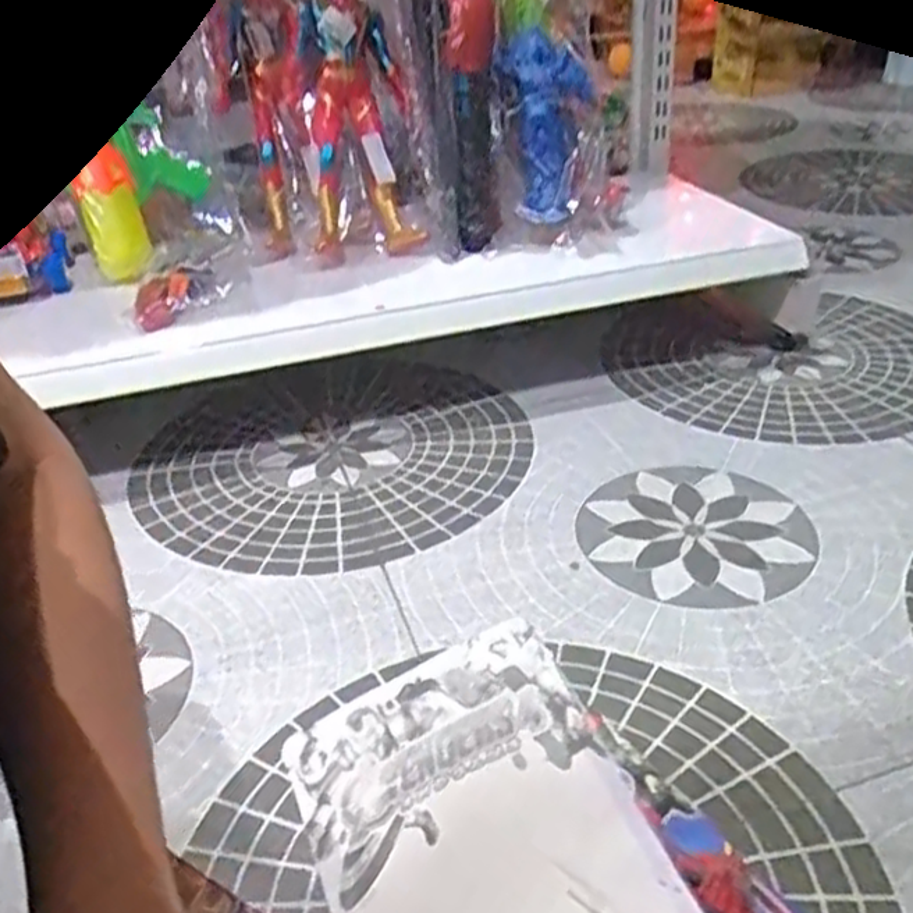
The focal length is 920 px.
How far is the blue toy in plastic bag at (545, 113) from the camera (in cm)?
95.1
